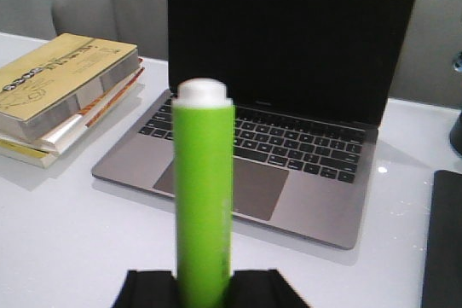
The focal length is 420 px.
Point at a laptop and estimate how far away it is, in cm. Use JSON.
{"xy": [284, 122], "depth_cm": 55.2}
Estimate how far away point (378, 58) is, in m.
0.492
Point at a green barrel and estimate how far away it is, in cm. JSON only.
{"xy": [203, 208], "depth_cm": 10.1}
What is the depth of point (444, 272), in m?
0.382
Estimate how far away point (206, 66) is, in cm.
58.6
